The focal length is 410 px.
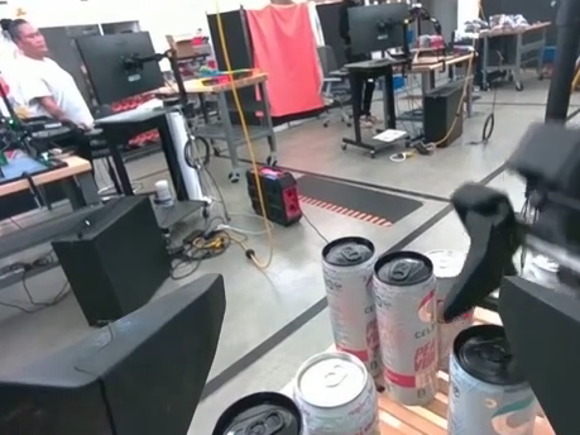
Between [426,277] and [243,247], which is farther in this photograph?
[243,247]

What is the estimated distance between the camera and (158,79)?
320.8cm

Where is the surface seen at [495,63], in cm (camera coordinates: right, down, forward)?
(310.7, -231.7, 591.0)

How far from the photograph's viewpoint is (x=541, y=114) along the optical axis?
4815mm

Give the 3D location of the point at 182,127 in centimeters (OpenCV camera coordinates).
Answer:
(-84.6, -71.9, 335.1)

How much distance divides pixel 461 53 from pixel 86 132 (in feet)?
13.563

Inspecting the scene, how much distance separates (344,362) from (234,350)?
1844 millimetres

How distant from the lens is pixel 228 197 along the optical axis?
3.987m

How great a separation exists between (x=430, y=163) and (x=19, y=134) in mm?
3307

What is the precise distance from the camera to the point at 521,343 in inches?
3.58

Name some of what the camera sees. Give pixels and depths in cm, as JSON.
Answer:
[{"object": "seated person", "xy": [38, 77], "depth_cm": 324.2}]

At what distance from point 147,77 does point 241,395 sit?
239.0 centimetres

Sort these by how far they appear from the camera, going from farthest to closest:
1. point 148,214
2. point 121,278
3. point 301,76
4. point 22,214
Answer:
point 301,76 → point 22,214 → point 148,214 → point 121,278

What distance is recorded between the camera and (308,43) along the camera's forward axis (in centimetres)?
561.4

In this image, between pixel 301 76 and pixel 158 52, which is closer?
pixel 158 52

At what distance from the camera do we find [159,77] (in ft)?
10.552

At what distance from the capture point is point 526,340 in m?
0.089

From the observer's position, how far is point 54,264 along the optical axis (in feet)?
8.761
